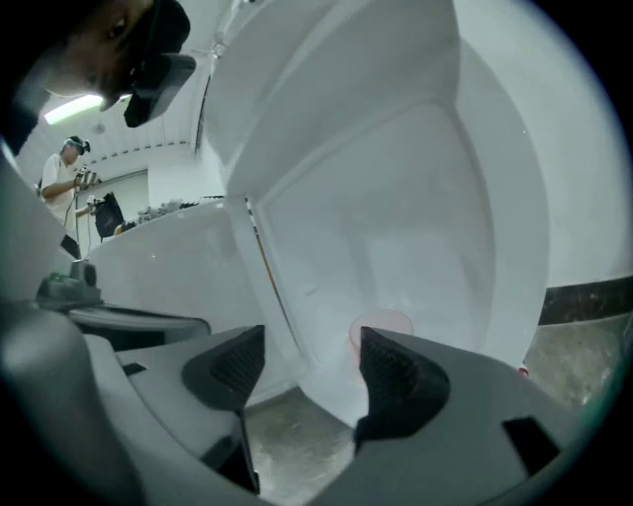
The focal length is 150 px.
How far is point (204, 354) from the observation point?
0.041m

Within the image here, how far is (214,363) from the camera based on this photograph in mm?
40

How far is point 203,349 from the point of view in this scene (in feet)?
0.146

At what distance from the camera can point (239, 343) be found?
0.205 feet

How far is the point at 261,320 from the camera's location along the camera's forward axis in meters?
0.226

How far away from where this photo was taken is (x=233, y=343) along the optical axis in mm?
59
